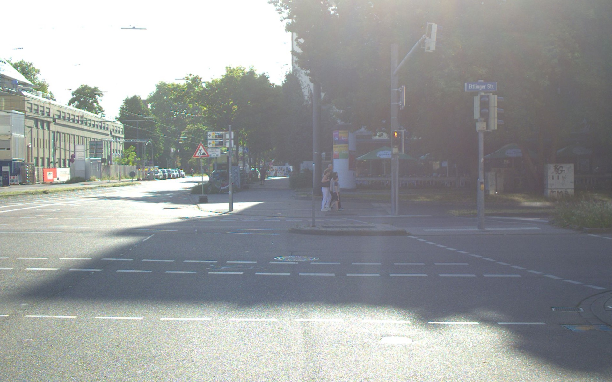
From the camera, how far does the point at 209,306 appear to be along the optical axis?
12.7 metres

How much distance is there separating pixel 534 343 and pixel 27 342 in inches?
185

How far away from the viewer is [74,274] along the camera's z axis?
15.8m

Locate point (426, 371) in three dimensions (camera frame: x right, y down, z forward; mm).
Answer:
(989, 1479, 8789)

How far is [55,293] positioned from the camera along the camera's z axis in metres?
13.6

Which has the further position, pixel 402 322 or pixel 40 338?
pixel 402 322

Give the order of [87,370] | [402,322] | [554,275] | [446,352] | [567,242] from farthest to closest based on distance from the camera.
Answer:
[567,242], [554,275], [402,322], [446,352], [87,370]

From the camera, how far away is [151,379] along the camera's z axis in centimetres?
827

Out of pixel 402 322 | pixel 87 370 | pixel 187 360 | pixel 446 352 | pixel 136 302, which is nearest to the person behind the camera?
pixel 87 370

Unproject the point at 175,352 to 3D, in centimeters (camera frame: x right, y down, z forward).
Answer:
(-111, 143, 945)

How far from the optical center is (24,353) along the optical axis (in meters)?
9.23

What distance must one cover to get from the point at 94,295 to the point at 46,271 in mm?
3029

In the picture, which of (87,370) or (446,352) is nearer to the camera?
(87,370)

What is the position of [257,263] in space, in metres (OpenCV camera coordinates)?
(-0.77, 1.27, 18.20)

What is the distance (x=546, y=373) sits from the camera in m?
8.75

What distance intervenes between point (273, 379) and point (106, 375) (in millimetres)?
1277

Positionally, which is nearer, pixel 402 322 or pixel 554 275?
pixel 402 322

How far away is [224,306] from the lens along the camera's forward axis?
12.8m

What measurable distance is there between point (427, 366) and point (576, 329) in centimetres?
299

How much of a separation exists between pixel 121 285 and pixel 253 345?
5.33m

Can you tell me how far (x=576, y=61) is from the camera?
48.5 meters

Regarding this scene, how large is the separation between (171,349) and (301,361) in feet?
3.98

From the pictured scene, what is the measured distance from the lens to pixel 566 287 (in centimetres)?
1508
